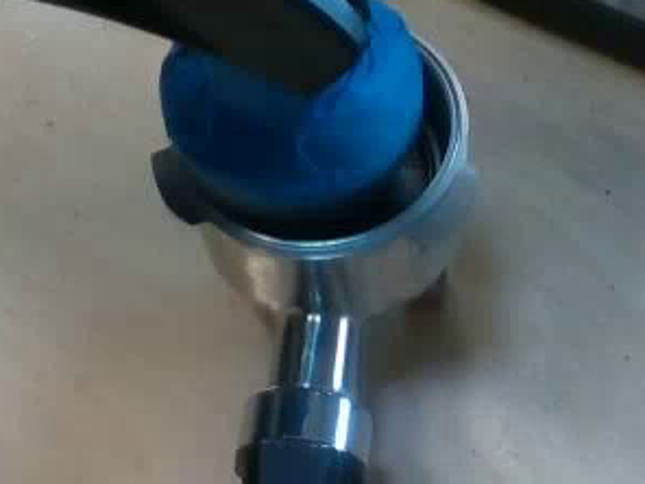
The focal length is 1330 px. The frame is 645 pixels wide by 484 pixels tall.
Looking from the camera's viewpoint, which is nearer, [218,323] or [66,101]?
[218,323]

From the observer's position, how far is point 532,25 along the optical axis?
1.213ft

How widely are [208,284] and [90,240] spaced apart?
34mm

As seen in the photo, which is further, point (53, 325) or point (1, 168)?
point (1, 168)

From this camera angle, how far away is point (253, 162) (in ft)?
0.784

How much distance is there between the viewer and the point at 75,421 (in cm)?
30.5

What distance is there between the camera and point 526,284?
0.317 meters

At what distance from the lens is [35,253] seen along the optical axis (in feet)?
1.099

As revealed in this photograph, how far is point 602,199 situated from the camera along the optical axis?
1.085ft

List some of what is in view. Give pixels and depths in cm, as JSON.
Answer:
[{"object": "tamper", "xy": [295, 142], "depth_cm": 23.5}, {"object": "metal holder", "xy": [415, 230], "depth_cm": 25.1}]

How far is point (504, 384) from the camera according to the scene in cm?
30.1

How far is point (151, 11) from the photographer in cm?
21.0

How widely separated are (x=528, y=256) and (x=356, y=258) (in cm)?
8.4

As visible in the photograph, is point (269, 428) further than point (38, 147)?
No

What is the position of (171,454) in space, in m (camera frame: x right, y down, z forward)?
(-0.034, 0.047, 0.297)

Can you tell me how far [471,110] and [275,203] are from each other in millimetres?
121

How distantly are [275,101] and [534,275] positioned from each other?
11.0cm

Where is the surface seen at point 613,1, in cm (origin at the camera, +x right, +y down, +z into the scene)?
(7.3, -6.1, 33.3)
